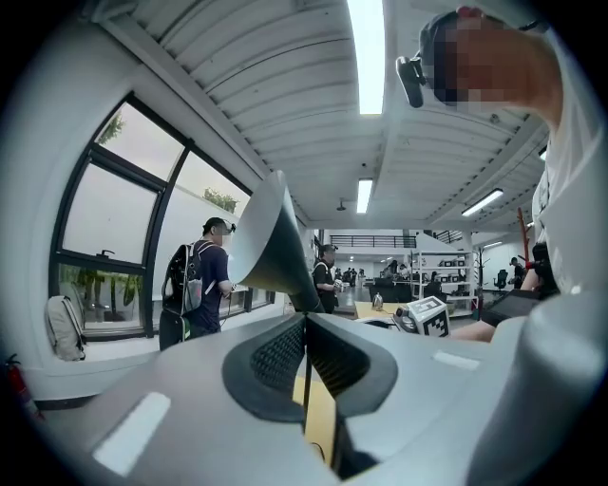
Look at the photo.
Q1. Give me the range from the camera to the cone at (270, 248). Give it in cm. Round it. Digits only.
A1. 13

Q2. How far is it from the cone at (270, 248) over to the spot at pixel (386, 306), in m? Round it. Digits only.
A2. 2.40

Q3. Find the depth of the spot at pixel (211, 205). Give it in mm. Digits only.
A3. 1762

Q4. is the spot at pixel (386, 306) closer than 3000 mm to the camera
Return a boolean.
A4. True

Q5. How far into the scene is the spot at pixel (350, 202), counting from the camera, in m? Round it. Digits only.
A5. 3.26

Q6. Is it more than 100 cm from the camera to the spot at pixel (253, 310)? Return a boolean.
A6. True

